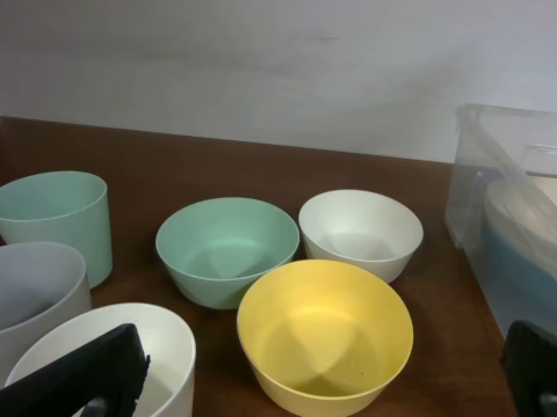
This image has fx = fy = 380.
Operator: Project the fingertip-to-mint cup seen at (46, 207) vector onto the approach axis: how long is it, in meters?
Robot: 0.209m
Operator: Which way must you shift to be aligned with the mint cup seen at (46, 207): left or right?
Robot: left
Operator: Does the white cup seen at (21, 282) lie left or right of the jaws?
Robot: left
